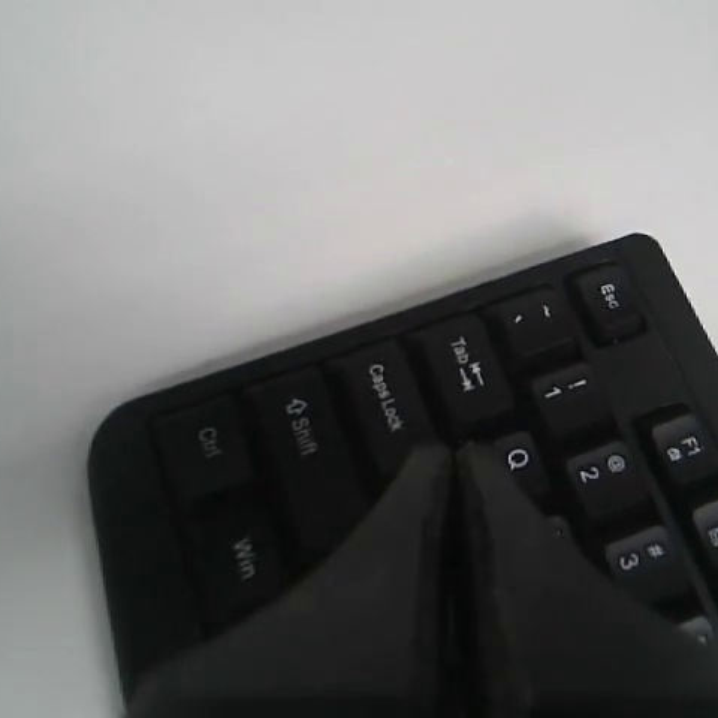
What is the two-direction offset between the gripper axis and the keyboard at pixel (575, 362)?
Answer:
right by 2.9 centimetres and up by 0.7 centimetres
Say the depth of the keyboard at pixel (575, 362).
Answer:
16.8 centimetres
